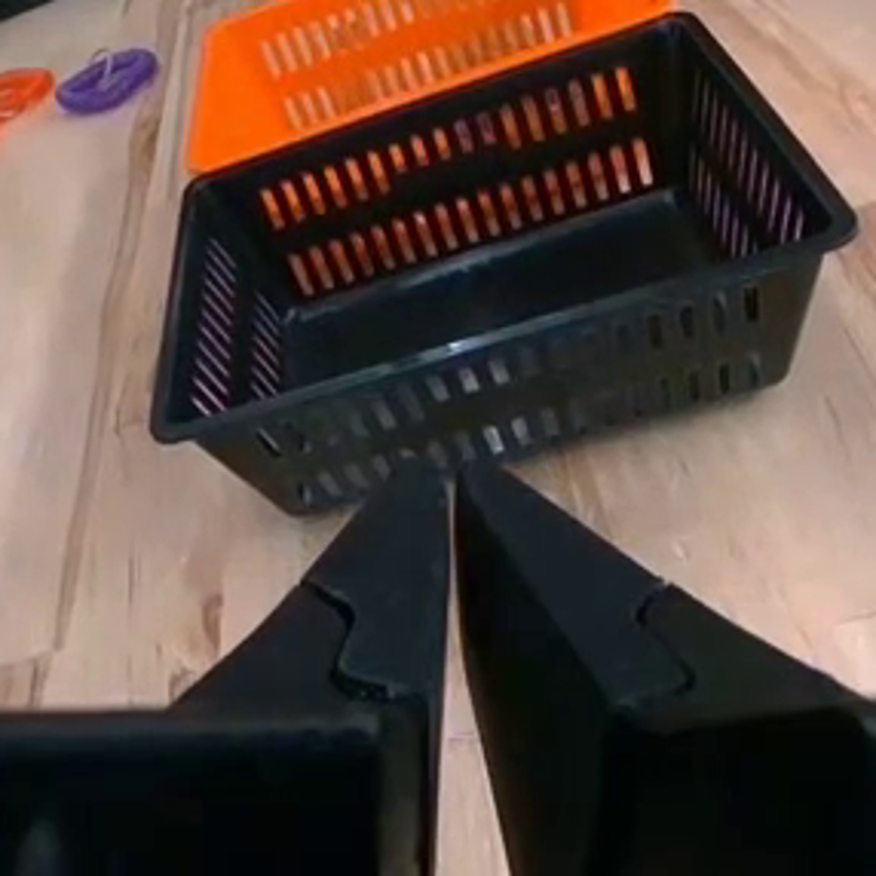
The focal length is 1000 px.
Question: If something struck the purple spring keychain seen at (x=120, y=75) on its left as seen in the photo, would the purple spring keychain seen at (x=120, y=75) move toward the edge or the middle of the frame?
Answer: The middle

Question: With the camera held level facing north, which way from centre lies the purple spring keychain seen at (x=120, y=75), west or east?
Answer: West

